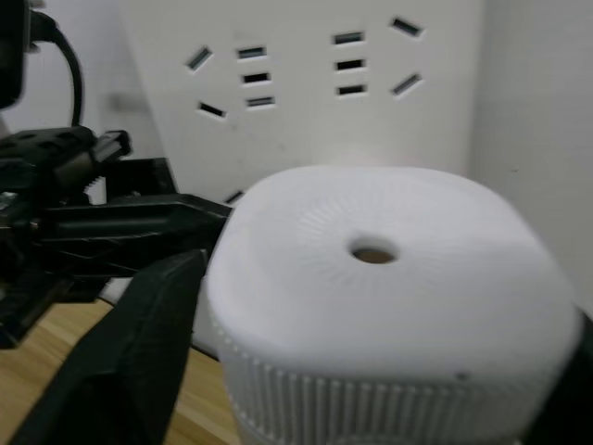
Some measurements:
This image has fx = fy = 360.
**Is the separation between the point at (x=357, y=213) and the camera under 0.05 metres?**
No

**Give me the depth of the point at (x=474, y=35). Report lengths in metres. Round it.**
0.10 metres from the camera.

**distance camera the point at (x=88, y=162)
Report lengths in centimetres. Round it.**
It's about 15 centimetres away.

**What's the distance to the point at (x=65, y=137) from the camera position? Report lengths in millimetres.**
Looks like 143 millimetres.

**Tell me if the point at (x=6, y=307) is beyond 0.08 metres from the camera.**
Yes

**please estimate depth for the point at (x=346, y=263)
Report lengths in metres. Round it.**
It's about 0.07 metres away.

